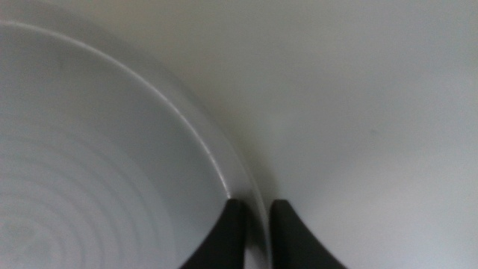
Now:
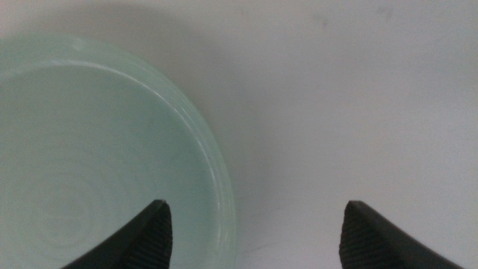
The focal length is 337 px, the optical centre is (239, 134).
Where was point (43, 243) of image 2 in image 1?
out of view
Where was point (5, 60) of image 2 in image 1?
out of view
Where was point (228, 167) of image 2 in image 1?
out of view
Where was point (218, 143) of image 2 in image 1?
out of view
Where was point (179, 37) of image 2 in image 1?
out of view
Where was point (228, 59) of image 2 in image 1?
out of view
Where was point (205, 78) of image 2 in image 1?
out of view
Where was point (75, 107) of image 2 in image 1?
out of view
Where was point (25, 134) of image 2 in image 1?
out of view
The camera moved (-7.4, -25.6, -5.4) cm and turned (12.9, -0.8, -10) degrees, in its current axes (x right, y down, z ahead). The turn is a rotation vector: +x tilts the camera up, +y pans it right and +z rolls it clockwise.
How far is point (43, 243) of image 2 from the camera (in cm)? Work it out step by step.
Match in image 1: out of view, so can't triangulate
Estimated depth ≈ 18.8 cm
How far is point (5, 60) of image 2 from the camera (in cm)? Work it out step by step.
Match in image 1: out of view, so can't triangulate
Estimated depth ≈ 18.6 cm
